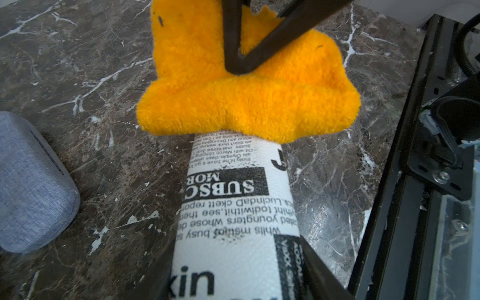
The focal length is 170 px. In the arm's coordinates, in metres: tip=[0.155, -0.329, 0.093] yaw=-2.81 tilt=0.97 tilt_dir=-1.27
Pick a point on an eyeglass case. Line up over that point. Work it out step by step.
Eyeglass case: at (233, 207)
Going straight down, the gripper lands at: (238, 244)
Error right in the image ≈ -0.004 m
Error up in the image ≈ 0.014 m
Image right, in the arm's axes = (cos(yaw), sin(yaw)) = (cos(-2.81), sin(-2.81)) = (-0.946, -0.326)
Image up, in the arm's axes = (-sin(yaw), cos(yaw)) = (0.326, -0.946)
Move = error right × image right + error up × image up = -0.004 × (-0.946, -0.326) + 0.014 × (0.326, -0.946) = (0.008, -0.012) m
Goal = tip + move = (0.155, -0.329) + (0.008, -0.012) = (0.163, -0.341) m
Distance to move = √(0.008² + (-0.012)²) = 0.014 m
Lined up before moving (within 0.02 m)? 0.014 < 0.02, so yes
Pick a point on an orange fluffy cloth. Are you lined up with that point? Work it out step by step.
Orange fluffy cloth: at (246, 103)
Going straight down, the gripper lands at: (238, 244)
Error right in the image ≈ 0.003 m
Error up in the image ≈ 0.067 m
Image right, in the arm's axes = (cos(yaw), sin(yaw)) = (cos(-2.81), sin(-2.81)) = (-0.946, -0.326)
Image up, in the arm's axes = (-sin(yaw), cos(yaw)) = (0.326, -0.946)
Move = error right × image right + error up × image up = 0.003 × (-0.946, -0.326) + 0.067 × (0.326, -0.946) = (0.019, -0.064) m
Goal = tip + move = (0.155, -0.329) + (0.019, -0.064) = (0.174, -0.393) m
Distance to move = √(0.019² + (-0.064)²) = 0.067 m
Lined up (within 0.02 m)? 0.067 ≥ 0.02, so no
